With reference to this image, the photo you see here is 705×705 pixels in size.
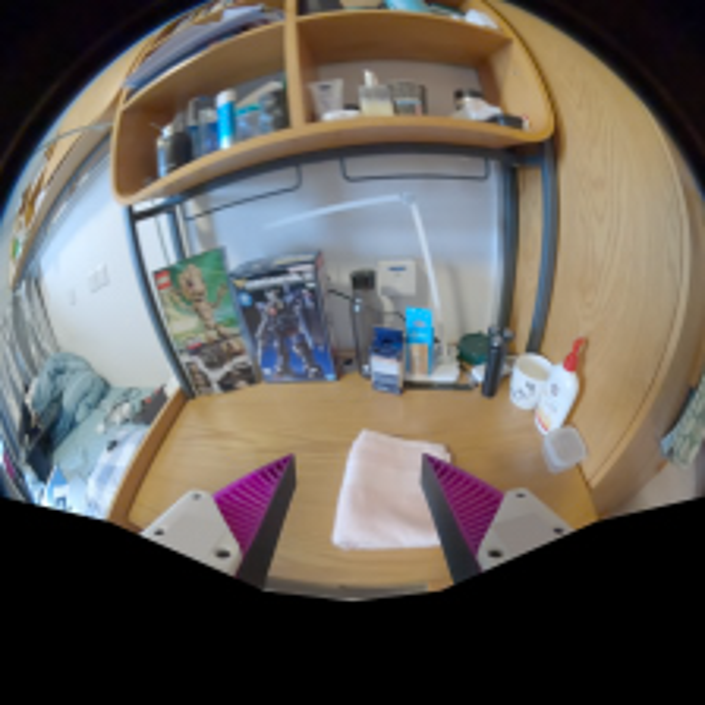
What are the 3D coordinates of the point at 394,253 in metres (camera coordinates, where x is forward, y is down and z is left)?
(0.665, -0.249, -0.106)

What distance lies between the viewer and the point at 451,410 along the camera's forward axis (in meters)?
0.549

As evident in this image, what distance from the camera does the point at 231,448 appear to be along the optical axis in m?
0.522

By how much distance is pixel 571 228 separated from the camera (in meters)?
0.340

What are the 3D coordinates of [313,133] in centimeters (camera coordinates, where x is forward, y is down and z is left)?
(30.3, -31.8, 5.8)

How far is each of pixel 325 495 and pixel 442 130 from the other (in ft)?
2.082

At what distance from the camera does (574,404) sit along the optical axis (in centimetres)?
39.7

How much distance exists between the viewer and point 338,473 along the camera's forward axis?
457mm

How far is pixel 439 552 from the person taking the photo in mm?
305

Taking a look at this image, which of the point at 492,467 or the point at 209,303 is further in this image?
the point at 209,303

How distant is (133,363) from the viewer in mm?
936

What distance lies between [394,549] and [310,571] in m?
0.131

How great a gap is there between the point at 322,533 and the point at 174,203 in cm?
75.0

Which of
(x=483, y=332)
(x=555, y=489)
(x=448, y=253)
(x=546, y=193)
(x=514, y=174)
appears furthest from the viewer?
(x=483, y=332)

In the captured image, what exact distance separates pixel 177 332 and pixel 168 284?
4.89 inches

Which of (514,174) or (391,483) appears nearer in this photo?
(391,483)

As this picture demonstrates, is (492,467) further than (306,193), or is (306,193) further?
(306,193)

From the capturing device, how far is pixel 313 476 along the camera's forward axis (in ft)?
1.495

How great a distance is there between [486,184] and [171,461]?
1.008 m

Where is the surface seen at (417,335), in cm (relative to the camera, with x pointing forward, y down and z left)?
(57.5, -3.5, -13.6)

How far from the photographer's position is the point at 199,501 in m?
0.087

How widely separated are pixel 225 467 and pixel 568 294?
765 millimetres

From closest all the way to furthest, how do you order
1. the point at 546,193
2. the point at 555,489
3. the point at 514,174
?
the point at 555,489
the point at 546,193
the point at 514,174
